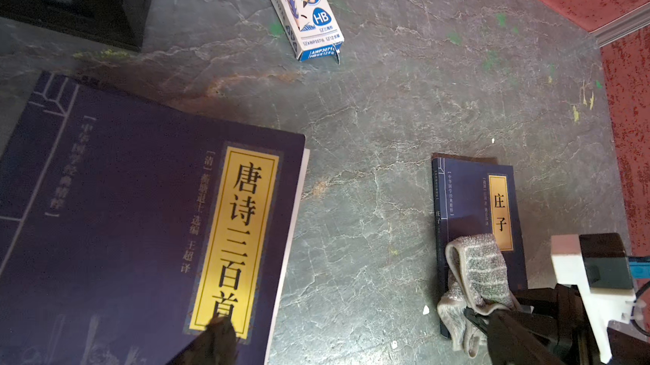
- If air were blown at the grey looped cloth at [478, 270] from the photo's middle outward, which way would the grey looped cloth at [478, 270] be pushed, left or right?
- Right
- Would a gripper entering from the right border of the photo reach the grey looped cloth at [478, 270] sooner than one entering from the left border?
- Yes
